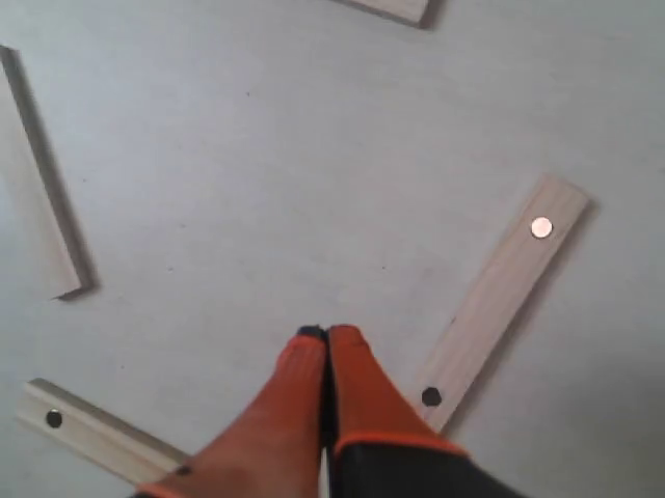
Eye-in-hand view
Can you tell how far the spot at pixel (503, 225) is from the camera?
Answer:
19.7 centimeters
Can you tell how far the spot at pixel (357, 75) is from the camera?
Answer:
20.4 centimeters
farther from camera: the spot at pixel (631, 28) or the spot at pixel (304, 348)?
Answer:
the spot at pixel (631, 28)
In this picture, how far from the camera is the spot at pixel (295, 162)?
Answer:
20.7 centimeters
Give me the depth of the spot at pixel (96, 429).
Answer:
21.7 centimeters
